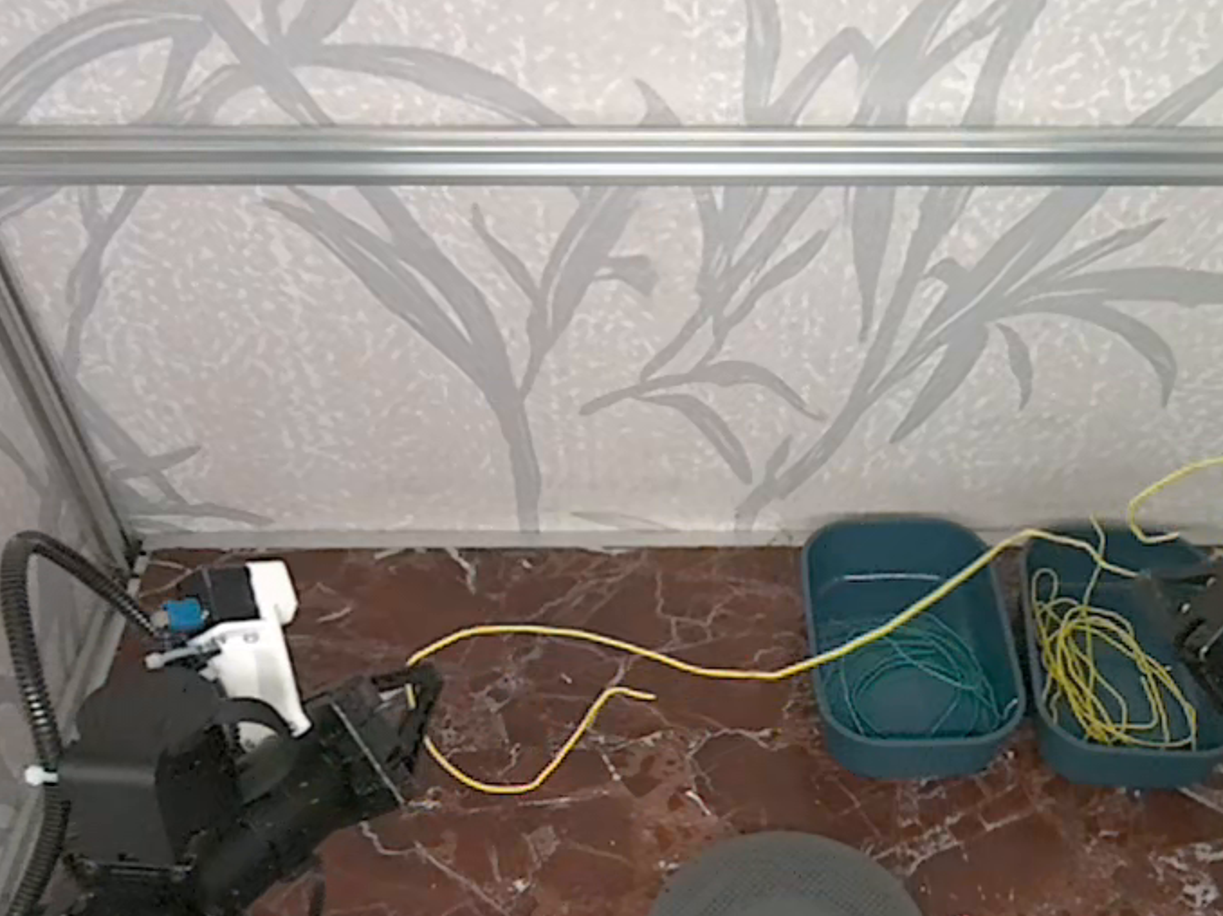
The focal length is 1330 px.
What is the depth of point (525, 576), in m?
1.221
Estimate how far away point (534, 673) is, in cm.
114.3
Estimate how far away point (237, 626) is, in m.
0.651
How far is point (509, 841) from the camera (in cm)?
103.7
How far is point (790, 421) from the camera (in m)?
1.186
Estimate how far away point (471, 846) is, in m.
1.034
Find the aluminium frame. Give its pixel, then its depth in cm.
(76, 440), 115.7 cm
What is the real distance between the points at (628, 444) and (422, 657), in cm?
51.2
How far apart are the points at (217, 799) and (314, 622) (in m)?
0.635
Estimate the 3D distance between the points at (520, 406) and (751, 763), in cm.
37.7
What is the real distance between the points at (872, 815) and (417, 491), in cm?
52.7
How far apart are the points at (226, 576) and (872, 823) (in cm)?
56.5
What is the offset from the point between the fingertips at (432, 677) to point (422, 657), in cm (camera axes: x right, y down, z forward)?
-0.4, -1.1, -0.4
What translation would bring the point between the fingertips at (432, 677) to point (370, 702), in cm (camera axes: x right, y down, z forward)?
-1.2, 1.1, -9.1
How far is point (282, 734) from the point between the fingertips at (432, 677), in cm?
10.7
